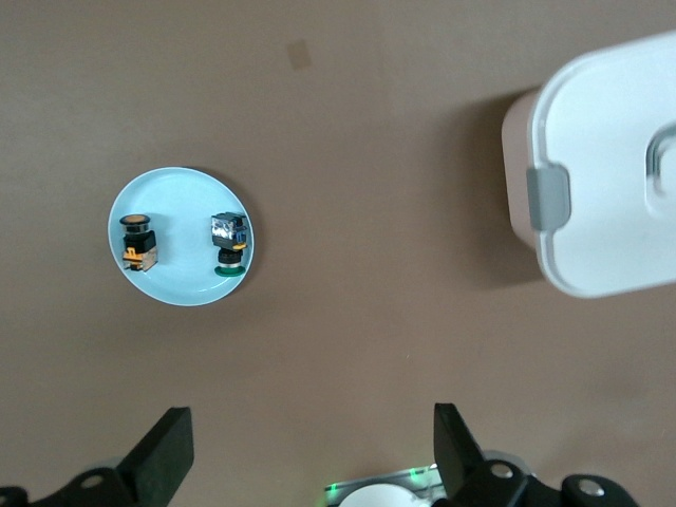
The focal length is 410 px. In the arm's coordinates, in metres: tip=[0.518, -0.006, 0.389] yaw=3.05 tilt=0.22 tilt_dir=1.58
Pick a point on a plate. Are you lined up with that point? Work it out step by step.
Plate: at (180, 198)
Going straight down, the gripper lands at: (325, 215)
Error right in the image ≈ -0.186 m
Error up in the image ≈ 0.029 m
Image right, in the arm's axes = (cos(yaw), sin(yaw)) = (cos(3.05), sin(3.05)) = (-0.996, 0.091)
Image up, in the arm's axes = (-sin(yaw), cos(yaw)) = (-0.091, -0.996)
Move = error right × image right + error up × image up = -0.186 × (-0.996, 0.091) + 0.029 × (-0.091, -0.996) = (0.183, -0.046) m
Target = tip + move = (0.518, -0.006) + (0.183, -0.046) = (0.701, -0.052) m
Length of the move = √(0.183² + (-0.046)²) = 0.189 m
Lined up (within 0.02 m)? 0.189 ≥ 0.02, so no
